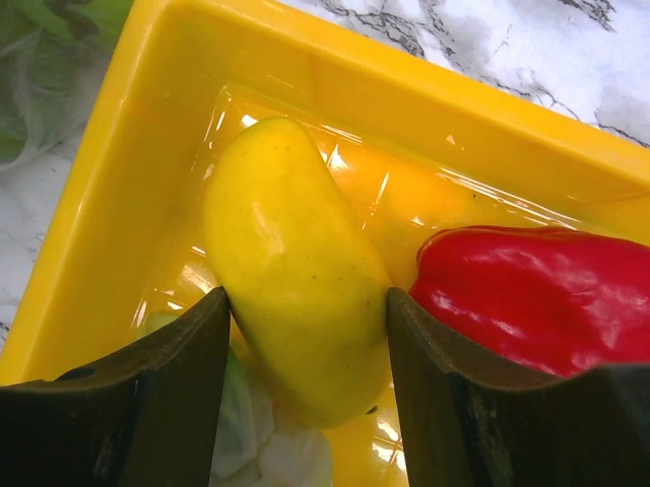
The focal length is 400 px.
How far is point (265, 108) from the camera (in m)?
0.190
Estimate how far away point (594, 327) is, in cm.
12.7
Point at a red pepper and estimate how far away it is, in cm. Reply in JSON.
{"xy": [554, 298], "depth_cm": 13.2}
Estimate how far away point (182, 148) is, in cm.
17.6
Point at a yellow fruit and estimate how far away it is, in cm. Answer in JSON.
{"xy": [301, 273], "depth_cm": 12.7}
